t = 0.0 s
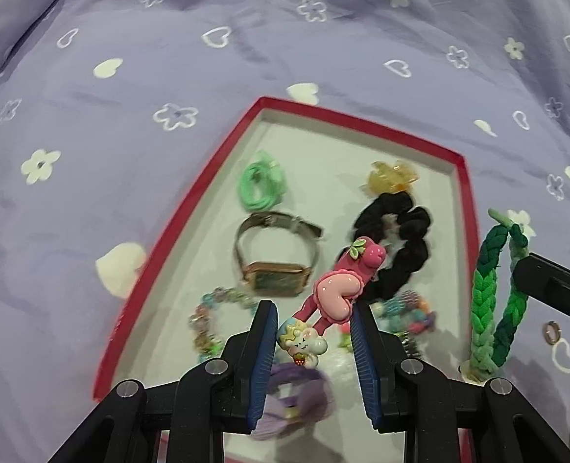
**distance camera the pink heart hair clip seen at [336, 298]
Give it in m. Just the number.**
0.115

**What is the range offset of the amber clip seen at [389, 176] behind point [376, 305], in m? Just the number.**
0.046

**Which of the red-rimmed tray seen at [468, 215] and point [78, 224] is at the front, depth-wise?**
point [78, 224]

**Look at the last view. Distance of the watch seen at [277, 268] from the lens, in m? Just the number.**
0.177

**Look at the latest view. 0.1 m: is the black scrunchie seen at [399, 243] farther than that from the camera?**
yes

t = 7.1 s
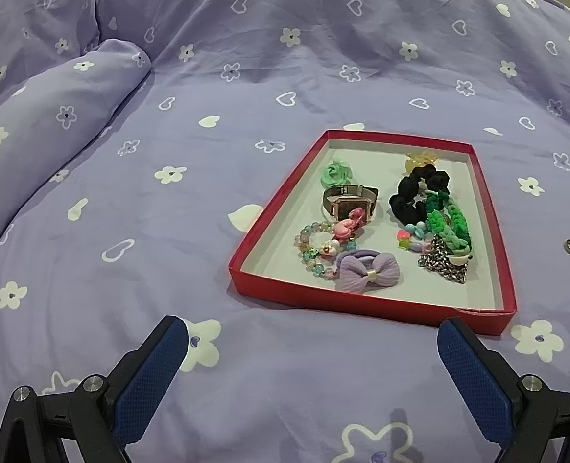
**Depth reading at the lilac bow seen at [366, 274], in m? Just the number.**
0.220

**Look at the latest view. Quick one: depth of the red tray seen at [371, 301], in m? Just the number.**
0.186

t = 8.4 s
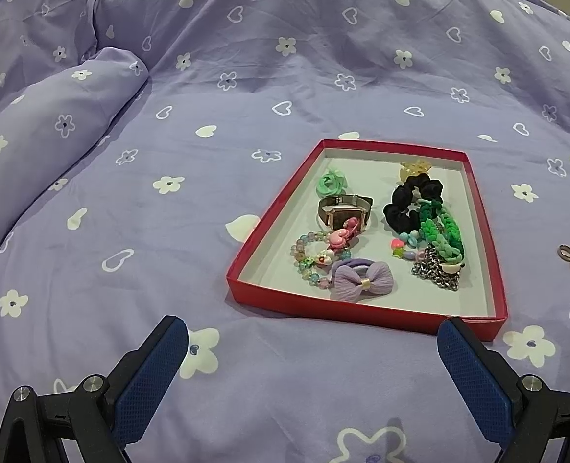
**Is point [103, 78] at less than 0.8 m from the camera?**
yes

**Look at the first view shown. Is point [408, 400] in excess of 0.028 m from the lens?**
yes

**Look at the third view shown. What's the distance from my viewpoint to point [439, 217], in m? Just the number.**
0.279

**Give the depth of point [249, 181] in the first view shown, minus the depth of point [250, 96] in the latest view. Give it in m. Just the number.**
-0.312

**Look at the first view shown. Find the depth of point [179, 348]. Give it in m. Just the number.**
0.165

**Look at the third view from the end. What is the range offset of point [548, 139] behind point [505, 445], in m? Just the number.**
0.325

